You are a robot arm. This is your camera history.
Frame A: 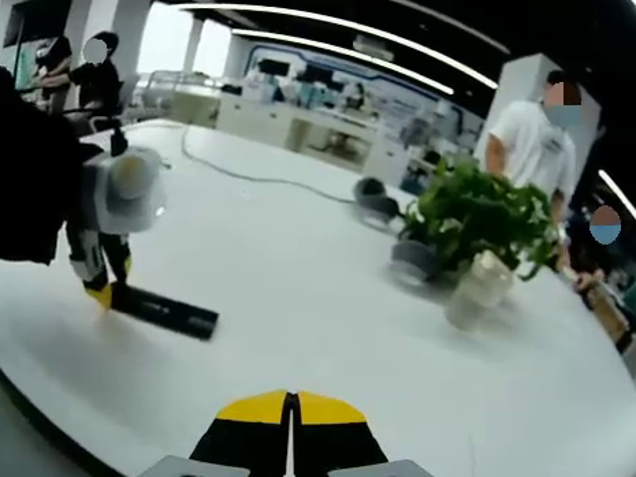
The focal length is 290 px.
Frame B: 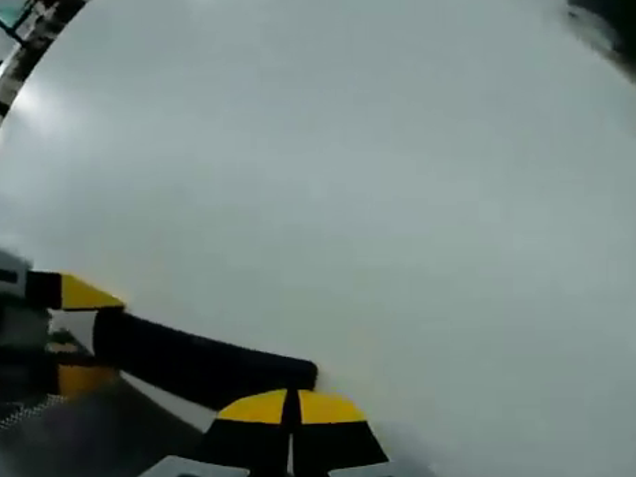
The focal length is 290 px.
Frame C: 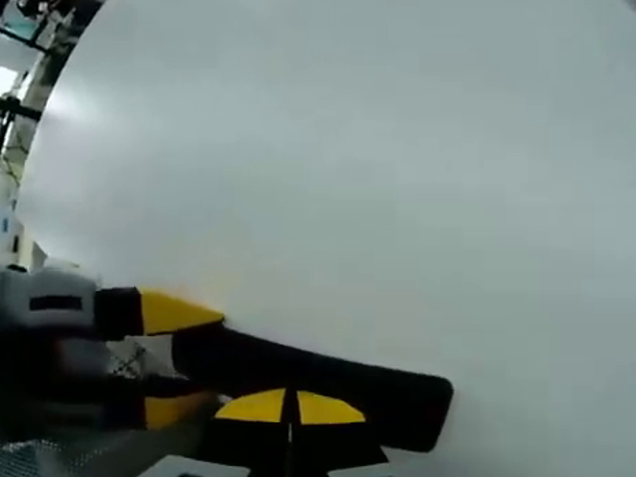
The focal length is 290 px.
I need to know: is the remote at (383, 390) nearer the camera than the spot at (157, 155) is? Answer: Yes
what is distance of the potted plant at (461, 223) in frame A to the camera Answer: 53 cm
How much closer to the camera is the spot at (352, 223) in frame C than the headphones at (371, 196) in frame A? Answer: 60 cm
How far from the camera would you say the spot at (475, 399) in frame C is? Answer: 10 cm
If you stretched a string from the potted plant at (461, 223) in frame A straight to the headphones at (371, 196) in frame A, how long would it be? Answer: 27 cm
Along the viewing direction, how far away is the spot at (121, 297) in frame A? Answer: 29 cm
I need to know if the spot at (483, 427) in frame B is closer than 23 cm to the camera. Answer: Yes
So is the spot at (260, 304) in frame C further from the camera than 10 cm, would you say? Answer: Yes
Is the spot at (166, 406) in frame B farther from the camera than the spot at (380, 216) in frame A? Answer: No
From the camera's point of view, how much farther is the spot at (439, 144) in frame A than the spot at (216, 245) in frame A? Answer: 244 cm
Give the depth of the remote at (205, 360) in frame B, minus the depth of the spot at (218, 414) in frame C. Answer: 6 cm
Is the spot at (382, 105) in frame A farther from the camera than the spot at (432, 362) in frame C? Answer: Yes
